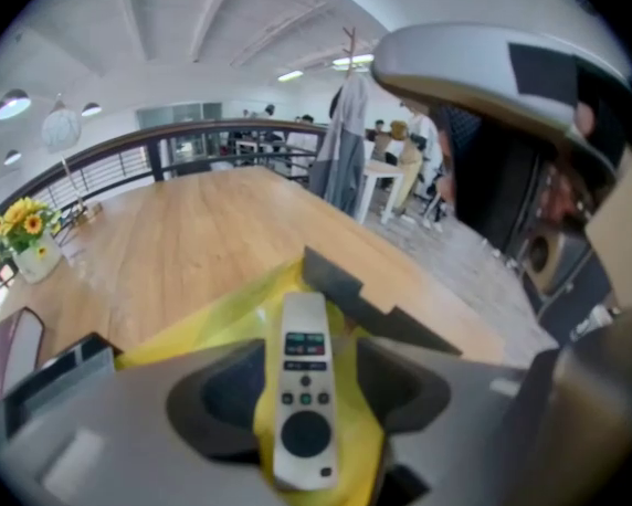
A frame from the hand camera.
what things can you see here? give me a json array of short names ["remote control", "gripper", "wooden table", "yellow flowers", "flower pot", "railing", "coat rack", "hanging clothes", "white stool", "people", "ceiling lights"]
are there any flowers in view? yes, there are yellow flowers in a pot on the left.
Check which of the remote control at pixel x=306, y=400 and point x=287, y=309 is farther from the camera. Point x=287, y=309.
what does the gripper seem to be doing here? holding a remote control above a table
